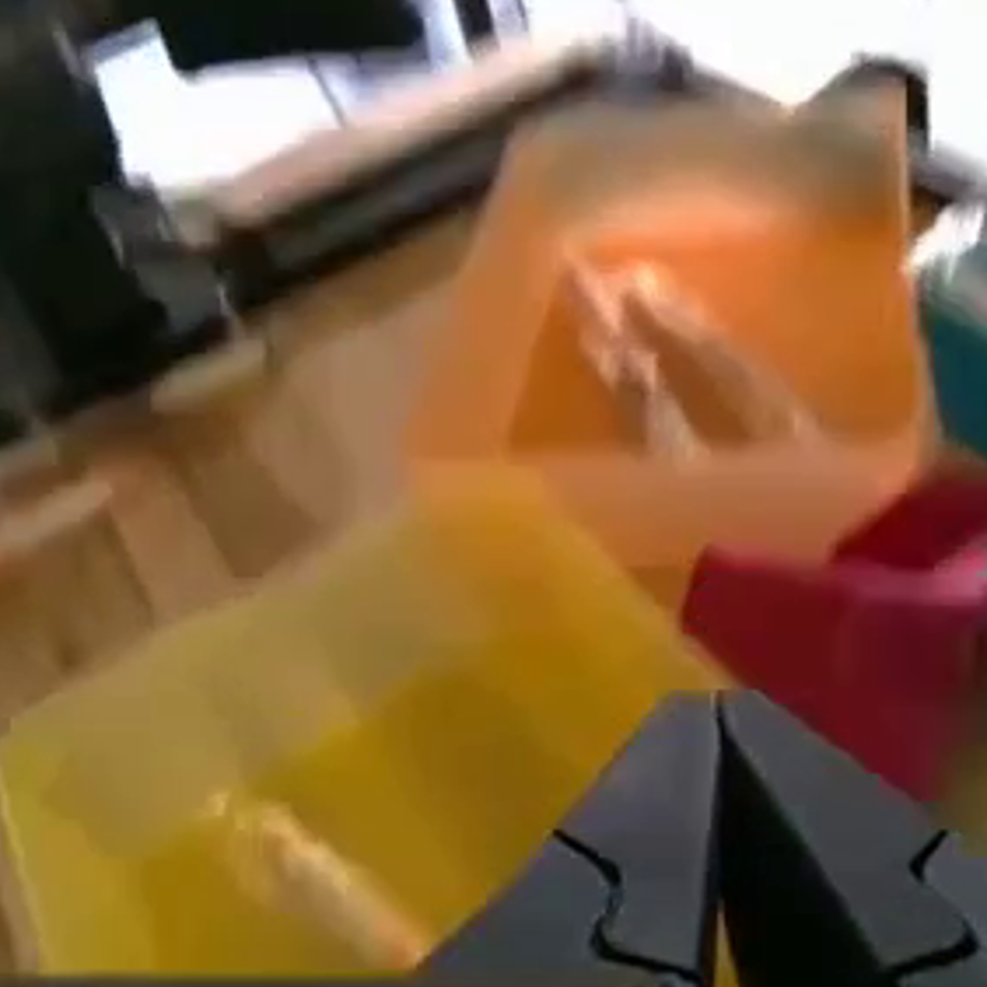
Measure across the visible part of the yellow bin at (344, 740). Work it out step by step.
Physical size ~ 18.6 cm
Edge pixels: (35, 942), (639, 596)
Apparent size = sqrt((639 - 35)**2 + (942 - 596)**2) = 696 px
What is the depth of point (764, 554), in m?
0.364
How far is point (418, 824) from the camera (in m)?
0.371
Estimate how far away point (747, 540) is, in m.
0.400
